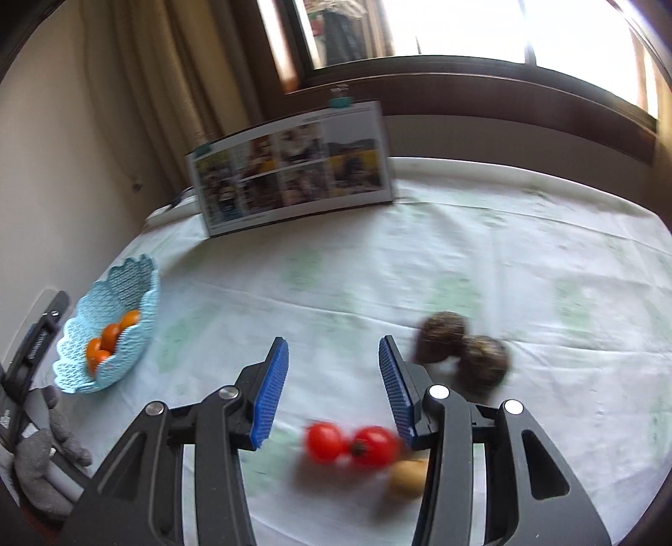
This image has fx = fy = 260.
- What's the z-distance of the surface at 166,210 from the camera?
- 488 millimeters
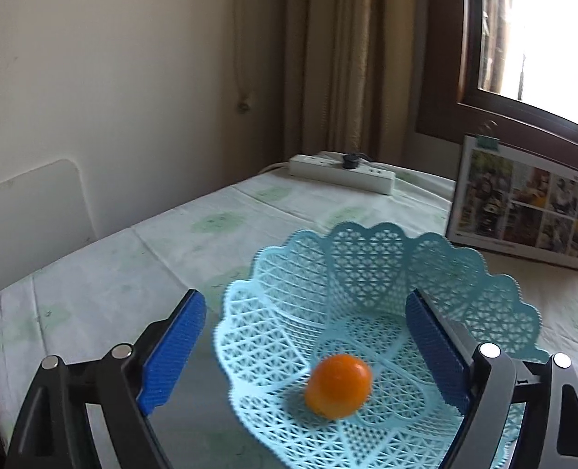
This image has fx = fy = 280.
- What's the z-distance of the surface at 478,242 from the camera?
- 308 millimeters
